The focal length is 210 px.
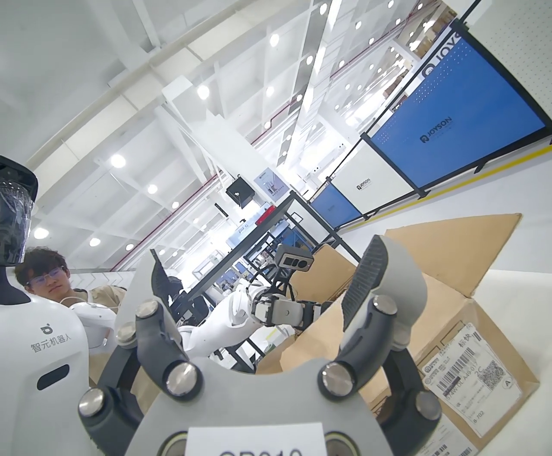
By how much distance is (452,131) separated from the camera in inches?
73.73

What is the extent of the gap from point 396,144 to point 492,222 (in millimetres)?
2727

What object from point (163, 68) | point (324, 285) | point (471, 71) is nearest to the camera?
point (324, 285)

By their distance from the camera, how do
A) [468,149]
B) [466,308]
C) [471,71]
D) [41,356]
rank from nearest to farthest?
[466,308] → [41,356] → [471,71] → [468,149]

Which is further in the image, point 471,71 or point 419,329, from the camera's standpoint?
point 471,71

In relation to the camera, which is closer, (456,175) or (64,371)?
(64,371)

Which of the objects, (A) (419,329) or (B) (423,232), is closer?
(A) (419,329)

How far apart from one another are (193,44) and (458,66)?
3.98 metres

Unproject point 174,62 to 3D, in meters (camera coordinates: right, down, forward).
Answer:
(-1.606, -2.943, 3.486)

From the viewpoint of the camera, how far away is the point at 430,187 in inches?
98.59

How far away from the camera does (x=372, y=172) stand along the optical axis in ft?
9.74

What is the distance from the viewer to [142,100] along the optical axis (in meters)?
3.42

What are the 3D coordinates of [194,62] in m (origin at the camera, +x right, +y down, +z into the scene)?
(-1.241, -2.924, 3.489)

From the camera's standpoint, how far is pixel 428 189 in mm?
2586

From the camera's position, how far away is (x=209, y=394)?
60mm

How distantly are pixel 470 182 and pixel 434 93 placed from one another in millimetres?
952

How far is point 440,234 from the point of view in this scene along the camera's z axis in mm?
328

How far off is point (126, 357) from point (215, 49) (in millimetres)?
4724

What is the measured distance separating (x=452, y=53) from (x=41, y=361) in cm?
269.9

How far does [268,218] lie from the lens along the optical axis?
109.2cm

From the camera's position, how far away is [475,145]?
1.80m

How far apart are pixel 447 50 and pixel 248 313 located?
7.949ft

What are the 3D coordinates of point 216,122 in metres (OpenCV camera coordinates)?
(-1.049, -2.251, 4.354)
